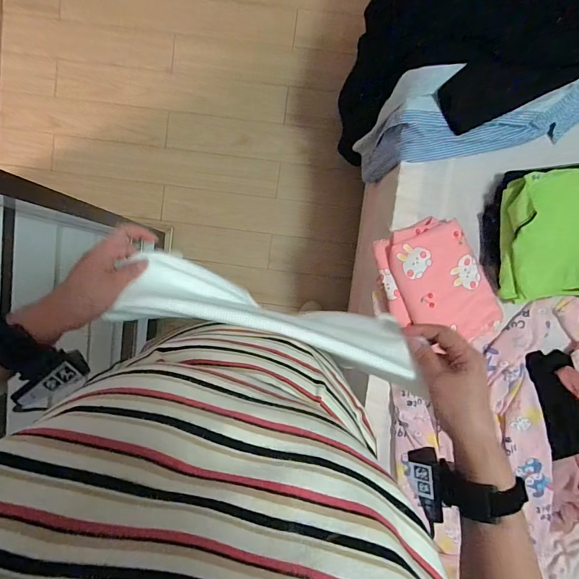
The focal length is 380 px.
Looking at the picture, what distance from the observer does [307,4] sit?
1.308 meters

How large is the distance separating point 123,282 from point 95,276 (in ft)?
0.094

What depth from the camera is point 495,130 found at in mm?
783

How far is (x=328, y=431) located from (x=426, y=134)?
2.381 ft

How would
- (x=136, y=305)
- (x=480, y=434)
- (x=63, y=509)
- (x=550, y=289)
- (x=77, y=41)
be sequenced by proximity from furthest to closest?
1. (x=77, y=41)
2. (x=550, y=289)
3. (x=136, y=305)
4. (x=480, y=434)
5. (x=63, y=509)

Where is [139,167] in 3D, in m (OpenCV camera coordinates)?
(-0.526, -0.422, 1.326)

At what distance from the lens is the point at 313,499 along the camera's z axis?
201mm

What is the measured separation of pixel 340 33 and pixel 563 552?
60.29 inches

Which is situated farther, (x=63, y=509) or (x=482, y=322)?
(x=482, y=322)

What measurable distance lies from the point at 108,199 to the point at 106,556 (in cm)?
138.0

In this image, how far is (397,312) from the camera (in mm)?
790

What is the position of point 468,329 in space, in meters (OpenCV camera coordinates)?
(0.356, 0.083, 0.785)

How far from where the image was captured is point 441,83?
0.781 meters

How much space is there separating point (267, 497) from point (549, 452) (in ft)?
2.712

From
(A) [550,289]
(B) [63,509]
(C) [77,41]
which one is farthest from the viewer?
(C) [77,41]

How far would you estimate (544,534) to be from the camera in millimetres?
802

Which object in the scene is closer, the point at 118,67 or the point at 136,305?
the point at 136,305

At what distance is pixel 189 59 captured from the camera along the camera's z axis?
130.1cm

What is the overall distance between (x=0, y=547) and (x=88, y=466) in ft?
0.141

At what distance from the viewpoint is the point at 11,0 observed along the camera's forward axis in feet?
3.986

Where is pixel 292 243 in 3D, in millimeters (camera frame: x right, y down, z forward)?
(6, -159, 1359)

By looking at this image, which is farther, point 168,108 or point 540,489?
point 168,108

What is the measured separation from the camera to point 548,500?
0.791 metres
